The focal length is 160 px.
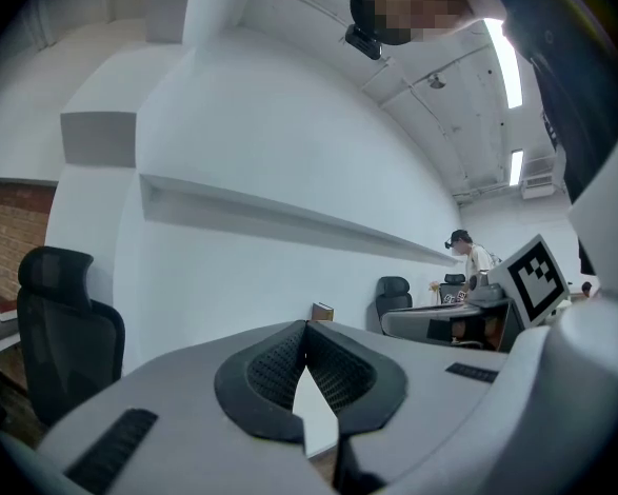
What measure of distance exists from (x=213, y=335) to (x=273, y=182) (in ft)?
2.557

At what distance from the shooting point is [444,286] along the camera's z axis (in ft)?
6.392

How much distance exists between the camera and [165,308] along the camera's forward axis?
0.530 m

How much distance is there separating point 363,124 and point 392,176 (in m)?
0.544

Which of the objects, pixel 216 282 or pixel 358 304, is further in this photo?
pixel 358 304

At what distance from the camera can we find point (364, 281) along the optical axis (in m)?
1.219

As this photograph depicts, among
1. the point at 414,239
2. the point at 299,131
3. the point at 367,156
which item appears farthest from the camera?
the point at 414,239

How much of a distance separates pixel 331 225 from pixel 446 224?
2736 millimetres

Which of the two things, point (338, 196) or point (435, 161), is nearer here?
point (338, 196)

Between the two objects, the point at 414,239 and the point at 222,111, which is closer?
the point at 222,111

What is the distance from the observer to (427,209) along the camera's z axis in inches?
71.00

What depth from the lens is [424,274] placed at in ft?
6.412

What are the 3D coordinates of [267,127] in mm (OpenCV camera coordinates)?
(-208, -615, 682)

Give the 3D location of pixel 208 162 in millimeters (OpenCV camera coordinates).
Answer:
(-408, -346, 534)

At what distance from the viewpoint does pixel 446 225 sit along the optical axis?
93.68 inches

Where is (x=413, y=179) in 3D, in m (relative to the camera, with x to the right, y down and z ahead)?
(1.258, -0.807, 1.627)

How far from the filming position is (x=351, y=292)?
3.703 feet

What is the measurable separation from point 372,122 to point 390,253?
131.2 centimetres

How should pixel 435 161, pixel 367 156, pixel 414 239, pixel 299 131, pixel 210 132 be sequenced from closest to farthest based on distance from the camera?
pixel 210 132 → pixel 299 131 → pixel 367 156 → pixel 414 239 → pixel 435 161

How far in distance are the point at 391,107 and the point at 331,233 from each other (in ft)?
6.210

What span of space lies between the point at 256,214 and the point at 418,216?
5.619 feet

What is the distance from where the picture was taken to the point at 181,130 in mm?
459

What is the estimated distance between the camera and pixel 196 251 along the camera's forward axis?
2.065ft
